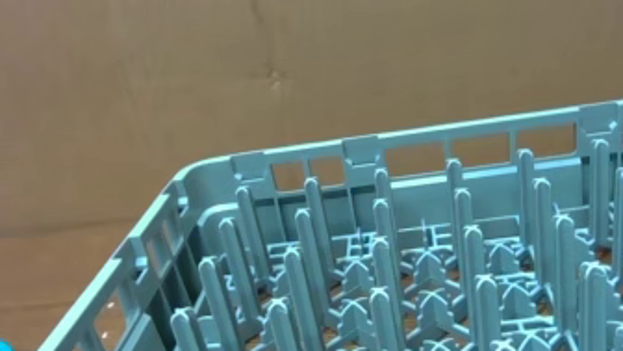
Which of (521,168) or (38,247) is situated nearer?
(521,168)

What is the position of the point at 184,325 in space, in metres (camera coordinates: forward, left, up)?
(0.332, 0.069, -0.083)

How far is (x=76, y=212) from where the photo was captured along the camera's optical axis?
70.2cm

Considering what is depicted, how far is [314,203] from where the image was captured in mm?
484

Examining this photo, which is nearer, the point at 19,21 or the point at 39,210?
the point at 19,21

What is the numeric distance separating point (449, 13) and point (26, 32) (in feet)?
1.369

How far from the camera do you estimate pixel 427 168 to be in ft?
1.874

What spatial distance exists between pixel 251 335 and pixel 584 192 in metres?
0.281

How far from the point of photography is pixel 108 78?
2.077ft

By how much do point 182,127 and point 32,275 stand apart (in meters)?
0.210

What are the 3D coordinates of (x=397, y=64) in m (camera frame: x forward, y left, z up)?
(0.579, -0.084, 0.106)

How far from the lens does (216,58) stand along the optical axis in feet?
1.989

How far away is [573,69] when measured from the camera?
1.818 ft

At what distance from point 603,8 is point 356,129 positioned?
252 mm

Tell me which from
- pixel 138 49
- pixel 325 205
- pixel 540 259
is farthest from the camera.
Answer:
pixel 138 49

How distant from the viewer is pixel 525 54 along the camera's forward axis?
556mm

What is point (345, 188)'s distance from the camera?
496 mm

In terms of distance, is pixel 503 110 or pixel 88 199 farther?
pixel 88 199

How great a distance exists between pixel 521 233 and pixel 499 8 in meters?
0.211

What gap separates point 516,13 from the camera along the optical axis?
0.544m

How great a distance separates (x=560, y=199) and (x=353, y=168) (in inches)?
6.63

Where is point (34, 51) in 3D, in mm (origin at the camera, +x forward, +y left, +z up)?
(635, 279, 125)

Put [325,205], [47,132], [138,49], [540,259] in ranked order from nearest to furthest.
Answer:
[540,259], [325,205], [138,49], [47,132]
